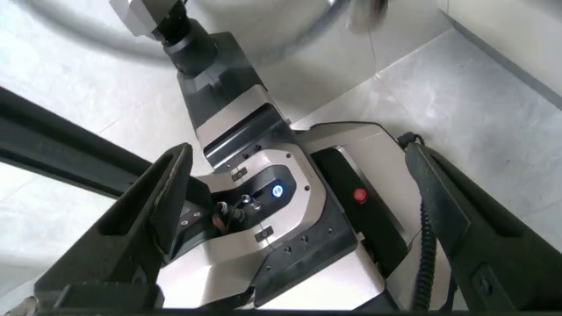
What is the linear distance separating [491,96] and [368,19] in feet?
1.262

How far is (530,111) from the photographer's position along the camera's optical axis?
69.4 centimetres

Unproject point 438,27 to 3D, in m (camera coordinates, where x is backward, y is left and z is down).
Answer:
(-0.848, -0.470, -0.389)

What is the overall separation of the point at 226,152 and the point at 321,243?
232 millimetres

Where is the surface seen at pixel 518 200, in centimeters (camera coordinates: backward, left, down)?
(-64.4, -53.7, 9.6)

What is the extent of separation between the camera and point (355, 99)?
3.229 feet

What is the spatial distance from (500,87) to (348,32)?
1.392ft

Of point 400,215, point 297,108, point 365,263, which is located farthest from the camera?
point 297,108

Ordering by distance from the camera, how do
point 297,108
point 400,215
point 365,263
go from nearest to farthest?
point 365,263
point 400,215
point 297,108

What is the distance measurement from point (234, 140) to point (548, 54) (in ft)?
1.990

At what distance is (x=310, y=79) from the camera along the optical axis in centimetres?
91.5

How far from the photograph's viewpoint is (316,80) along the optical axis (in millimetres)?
924

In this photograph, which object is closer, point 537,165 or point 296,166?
point 296,166

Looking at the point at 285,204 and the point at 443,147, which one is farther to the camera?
the point at 443,147

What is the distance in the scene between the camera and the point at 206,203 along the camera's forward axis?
42.0 cm

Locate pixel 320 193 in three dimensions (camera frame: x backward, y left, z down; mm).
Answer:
(-445, -62, 55)

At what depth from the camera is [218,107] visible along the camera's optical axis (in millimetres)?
573

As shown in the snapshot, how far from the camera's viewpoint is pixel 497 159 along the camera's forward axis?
69.7cm

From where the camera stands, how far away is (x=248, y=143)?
52.2 cm

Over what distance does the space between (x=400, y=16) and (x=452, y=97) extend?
0.271 m

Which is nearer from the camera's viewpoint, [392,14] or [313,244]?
[313,244]

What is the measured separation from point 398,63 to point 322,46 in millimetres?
288

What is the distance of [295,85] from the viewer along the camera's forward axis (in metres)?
0.925
